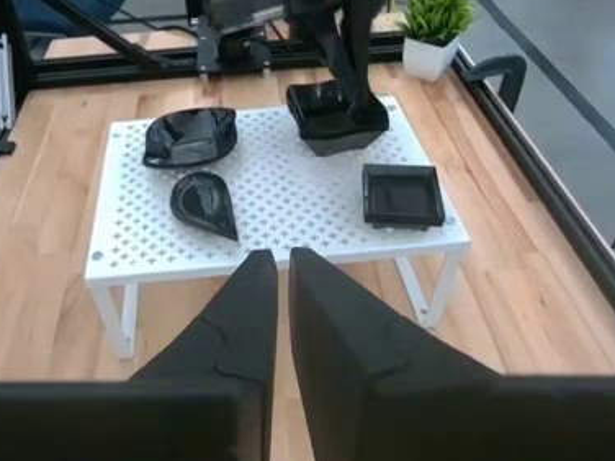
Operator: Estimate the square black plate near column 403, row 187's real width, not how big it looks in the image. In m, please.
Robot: roughly 0.063 m
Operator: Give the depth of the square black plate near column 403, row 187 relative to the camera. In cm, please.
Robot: roughly 45.9 cm
